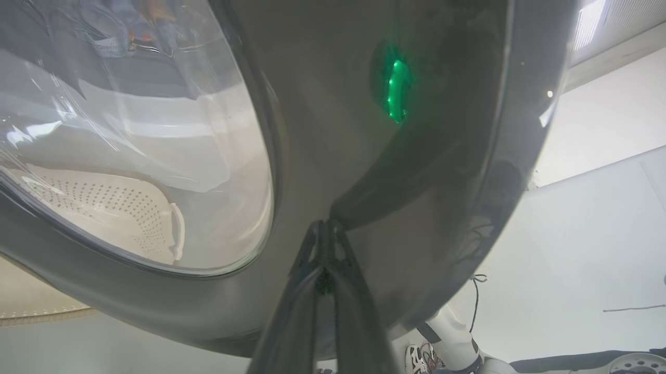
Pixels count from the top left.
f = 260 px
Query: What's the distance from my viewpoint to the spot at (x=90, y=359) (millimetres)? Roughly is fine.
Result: About 401 mm.
